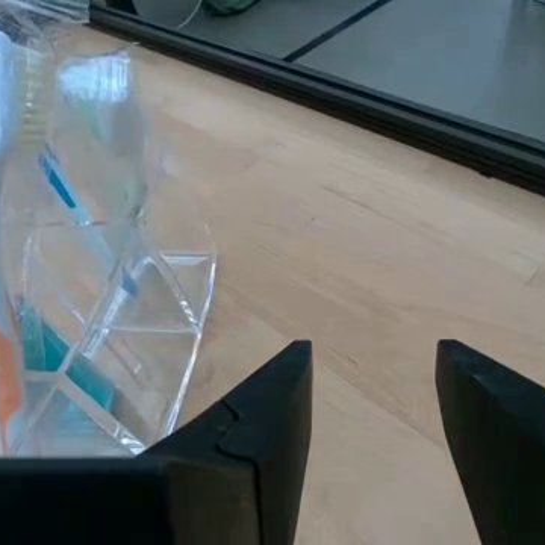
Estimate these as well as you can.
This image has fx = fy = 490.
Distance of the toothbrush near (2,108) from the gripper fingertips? 11 cm
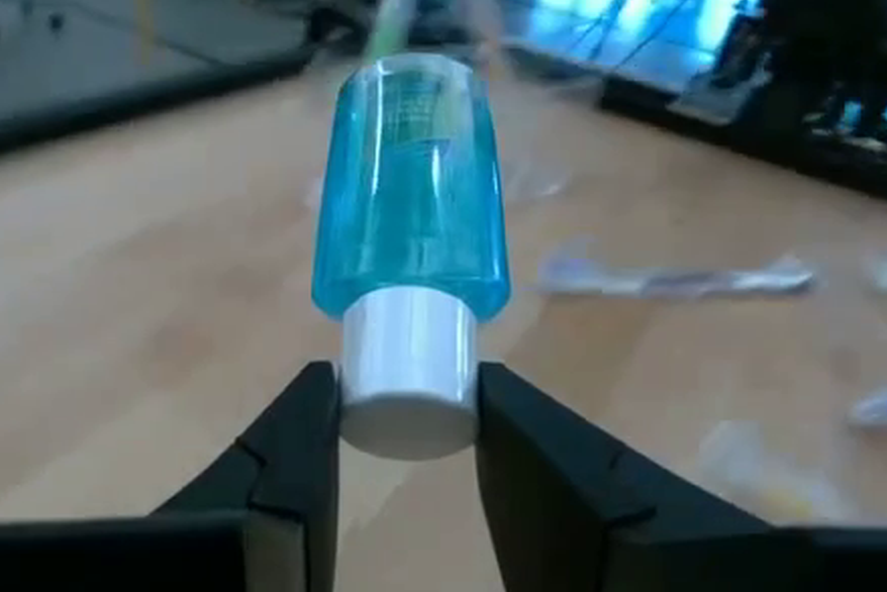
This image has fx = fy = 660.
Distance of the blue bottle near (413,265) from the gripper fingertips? 2 cm
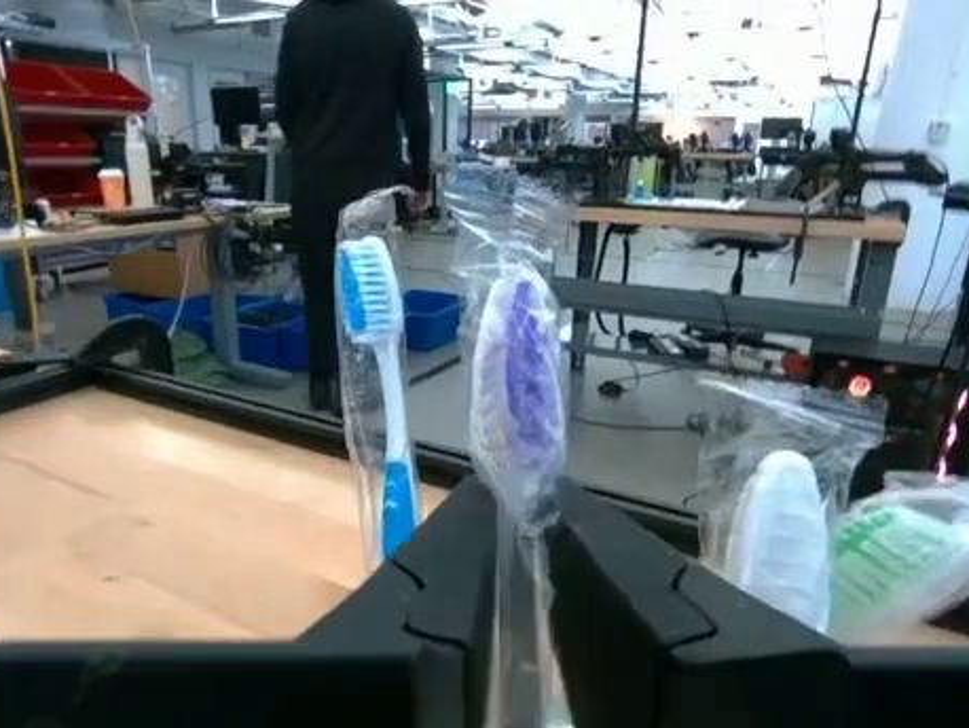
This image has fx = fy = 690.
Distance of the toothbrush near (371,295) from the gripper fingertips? 9 cm
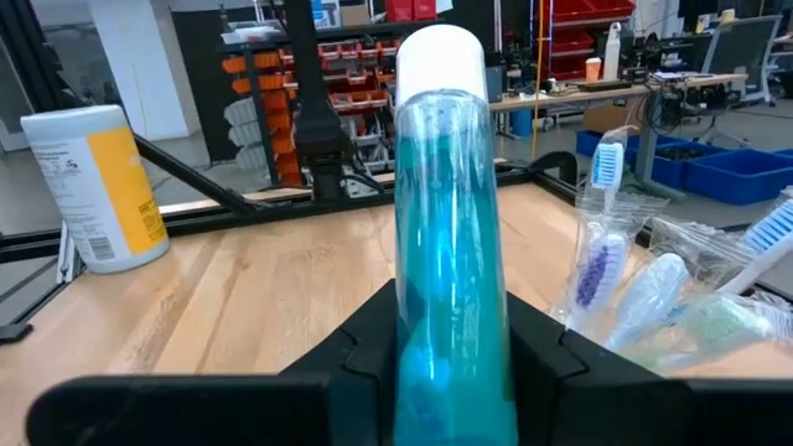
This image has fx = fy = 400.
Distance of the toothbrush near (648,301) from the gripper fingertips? 8 cm
